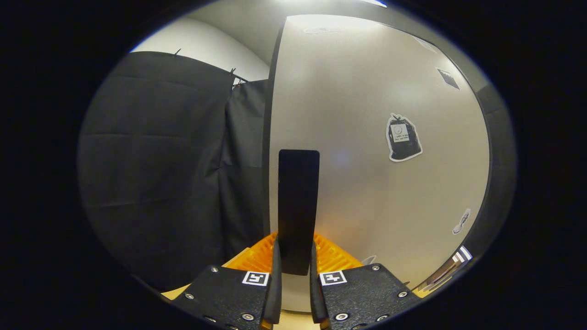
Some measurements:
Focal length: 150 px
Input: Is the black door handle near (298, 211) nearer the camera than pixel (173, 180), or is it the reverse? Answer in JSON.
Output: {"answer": "black door handle near (298, 211)"}
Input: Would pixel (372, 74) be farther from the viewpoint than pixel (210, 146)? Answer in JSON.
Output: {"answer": false}
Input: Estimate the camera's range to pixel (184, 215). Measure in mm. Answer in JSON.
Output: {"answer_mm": 591}
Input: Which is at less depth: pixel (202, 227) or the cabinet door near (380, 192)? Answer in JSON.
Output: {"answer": "cabinet door near (380, 192)"}
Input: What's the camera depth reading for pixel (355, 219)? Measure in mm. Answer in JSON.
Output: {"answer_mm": 128}
